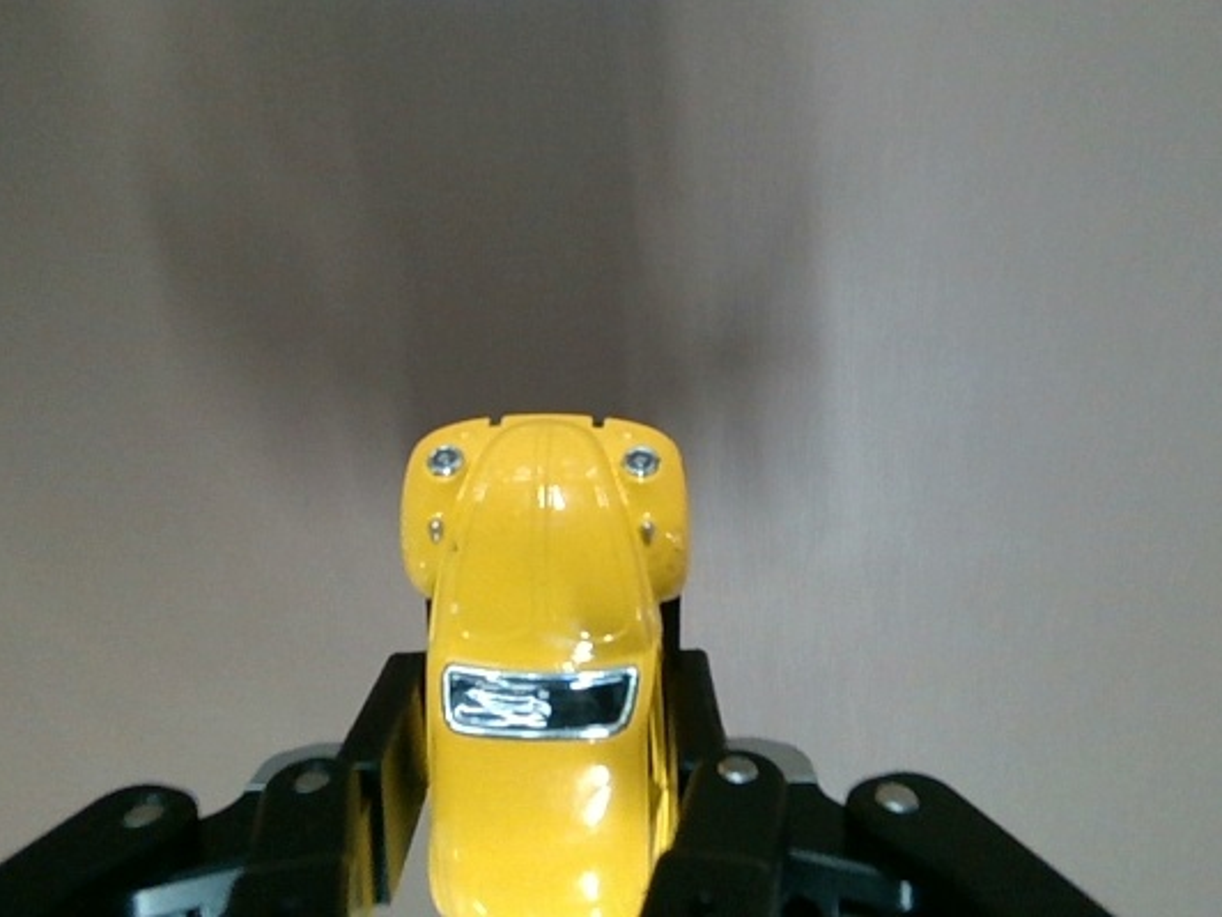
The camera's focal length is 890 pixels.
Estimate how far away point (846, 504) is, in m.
0.191
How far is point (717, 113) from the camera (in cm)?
17.5
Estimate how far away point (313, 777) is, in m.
0.114
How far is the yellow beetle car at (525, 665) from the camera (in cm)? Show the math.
Actual span ≈ 3.3 cm
Edges: (428, 665), (660, 665)
Apparent span = 660 - 428 = 232 px
Depth = focal length · actual span / apparent span = 890 · 3.3 / 232 = 12.7 cm
